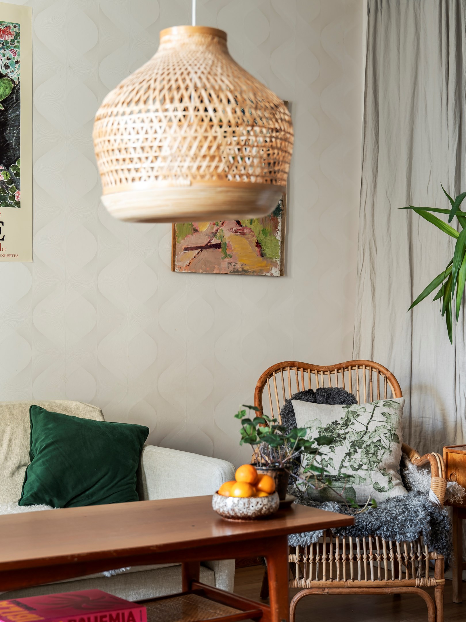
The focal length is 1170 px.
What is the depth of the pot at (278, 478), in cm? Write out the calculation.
Edges: (257, 471), (290, 472)
Real span ≈ 9.6 cm
Apparent span = √((290 − 257)² + (472 − 471)²) = 33 px
Depth = focal length × real span ÷ apparent span = 1170 × 9.6 ÷ 33 = 340.4 cm
